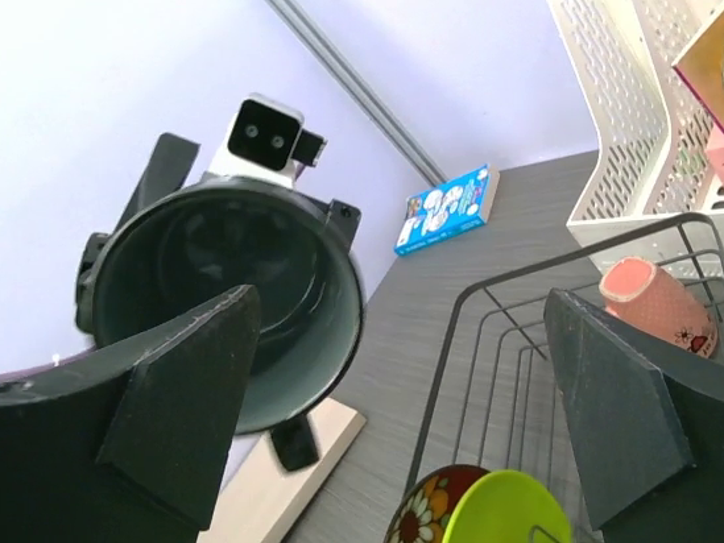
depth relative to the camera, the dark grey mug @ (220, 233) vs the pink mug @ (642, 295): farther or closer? Closer.
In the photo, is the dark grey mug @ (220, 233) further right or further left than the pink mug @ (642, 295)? Left.
